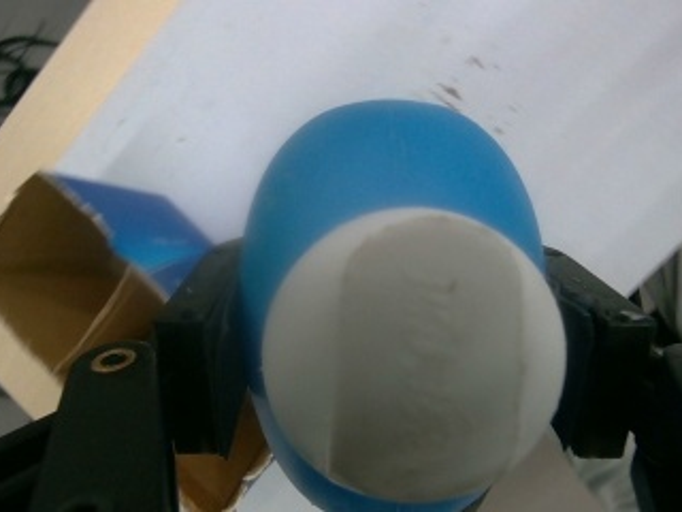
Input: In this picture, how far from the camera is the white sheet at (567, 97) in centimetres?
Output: 41.0 centimetres
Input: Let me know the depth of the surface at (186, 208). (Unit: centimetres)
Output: 46.6 centimetres
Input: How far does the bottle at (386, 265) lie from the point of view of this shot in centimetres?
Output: 6.5 centimetres
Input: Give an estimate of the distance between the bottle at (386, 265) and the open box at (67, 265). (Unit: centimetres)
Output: 43.1 centimetres
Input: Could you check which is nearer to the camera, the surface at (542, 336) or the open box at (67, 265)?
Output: The surface at (542, 336)
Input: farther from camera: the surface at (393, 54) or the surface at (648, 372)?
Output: The surface at (393, 54)
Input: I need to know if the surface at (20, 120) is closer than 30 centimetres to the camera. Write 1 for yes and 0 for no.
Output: 0
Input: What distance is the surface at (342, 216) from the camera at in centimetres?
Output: 7.4 centimetres
